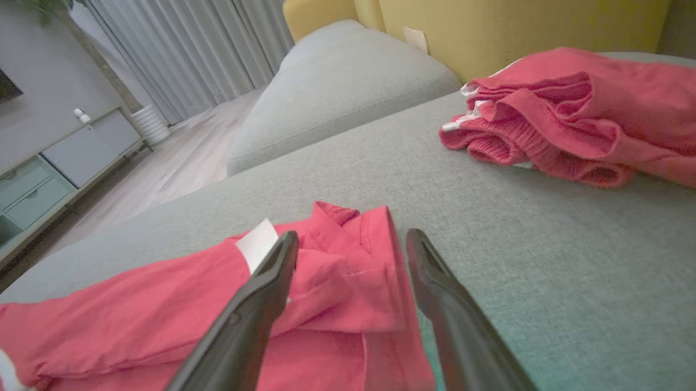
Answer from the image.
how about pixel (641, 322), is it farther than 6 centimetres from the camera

yes

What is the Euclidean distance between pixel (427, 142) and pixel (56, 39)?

383 centimetres

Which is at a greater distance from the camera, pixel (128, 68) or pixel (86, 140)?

pixel (128, 68)

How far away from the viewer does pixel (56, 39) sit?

231 centimetres

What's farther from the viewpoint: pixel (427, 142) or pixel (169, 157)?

pixel (169, 157)

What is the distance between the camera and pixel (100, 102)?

264 centimetres

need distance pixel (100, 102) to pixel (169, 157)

127 centimetres

